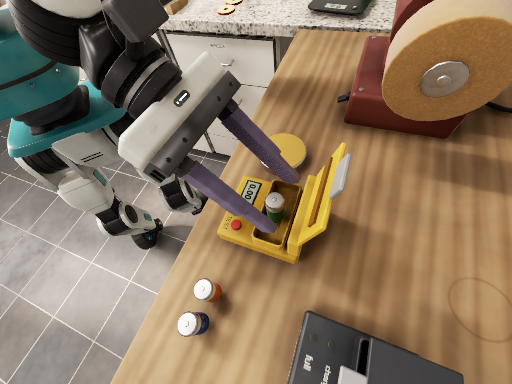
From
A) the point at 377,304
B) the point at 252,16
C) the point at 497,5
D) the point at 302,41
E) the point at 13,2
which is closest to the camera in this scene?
the point at 13,2

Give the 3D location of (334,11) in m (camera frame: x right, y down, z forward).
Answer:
(0.229, -0.527, 0.642)

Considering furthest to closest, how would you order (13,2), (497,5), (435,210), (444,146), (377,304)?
(444,146) > (435,210) > (377,304) > (497,5) > (13,2)

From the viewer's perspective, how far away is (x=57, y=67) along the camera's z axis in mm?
444

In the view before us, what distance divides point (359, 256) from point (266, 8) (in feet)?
2.733

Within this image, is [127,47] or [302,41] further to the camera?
[302,41]

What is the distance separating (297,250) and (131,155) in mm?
203

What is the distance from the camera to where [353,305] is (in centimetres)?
28.6

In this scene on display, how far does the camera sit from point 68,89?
1.545 feet

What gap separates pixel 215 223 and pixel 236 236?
6.3cm

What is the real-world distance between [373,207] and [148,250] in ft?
4.263

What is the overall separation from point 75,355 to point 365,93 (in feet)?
5.257

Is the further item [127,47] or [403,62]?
[403,62]

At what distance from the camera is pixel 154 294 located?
1173 millimetres

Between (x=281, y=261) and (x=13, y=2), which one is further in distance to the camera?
(x=281, y=261)

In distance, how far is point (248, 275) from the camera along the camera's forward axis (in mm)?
320

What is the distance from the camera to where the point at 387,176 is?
37.3cm

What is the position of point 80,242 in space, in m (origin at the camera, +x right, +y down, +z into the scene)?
(-1.103, 0.317, 1.383)

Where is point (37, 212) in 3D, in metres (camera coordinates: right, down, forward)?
(-1.533, 0.144, 1.544)

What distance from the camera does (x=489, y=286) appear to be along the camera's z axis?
0.913 ft

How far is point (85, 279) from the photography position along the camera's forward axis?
4.133 feet

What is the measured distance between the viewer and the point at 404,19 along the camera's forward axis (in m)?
0.294

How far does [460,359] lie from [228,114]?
37.8 cm
